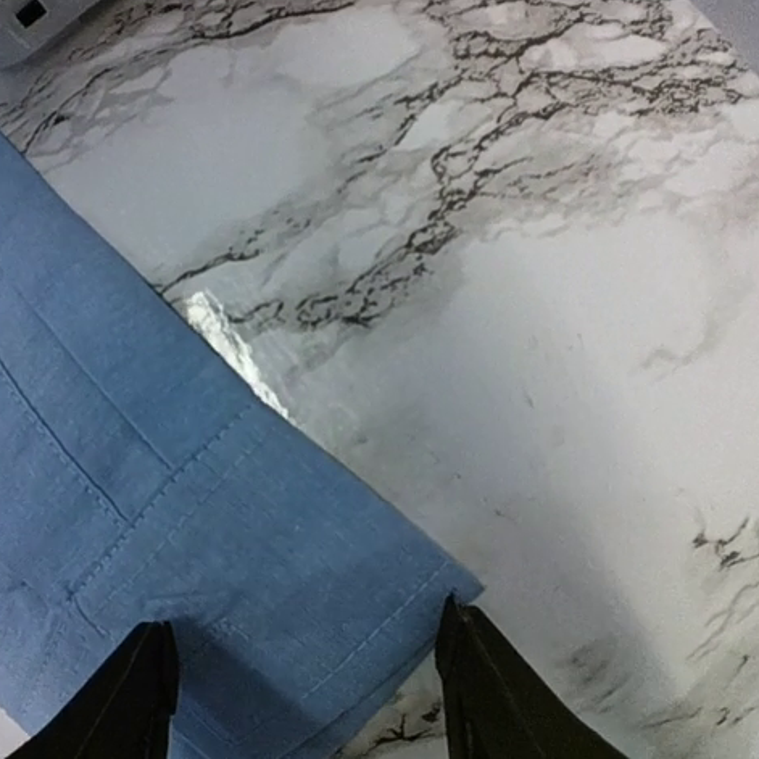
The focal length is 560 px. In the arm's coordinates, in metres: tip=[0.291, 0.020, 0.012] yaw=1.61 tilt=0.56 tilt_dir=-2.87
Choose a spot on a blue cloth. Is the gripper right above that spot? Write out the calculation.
Blue cloth: at (37, 461)
Where the gripper would land: (307, 638)
Gap right in the picture: about -0.058 m
Gap up in the picture: about 0.034 m
Picture right, in the arm's axes = (cos(yaw), sin(yaw)) = (cos(1.61), sin(1.61)) = (-0.039, 0.999)
Picture up, in the arm's axes = (-sin(yaw), cos(yaw)) = (-0.999, -0.039)
Move = gap right * picture right + gap up * picture up = -0.058 * (-0.039, 0.999) + 0.034 * (-0.999, -0.039) = (-0.032, -0.059) m
Target = tip + move = (0.291, 0.020) + (-0.032, -0.059) = (0.259, -0.039) m
Distance to move = sqrt((-0.032)^2 + (-0.059)^2) = 0.067 m
Lined up (within 0.02 m)? 0.067 >= 0.02, so no
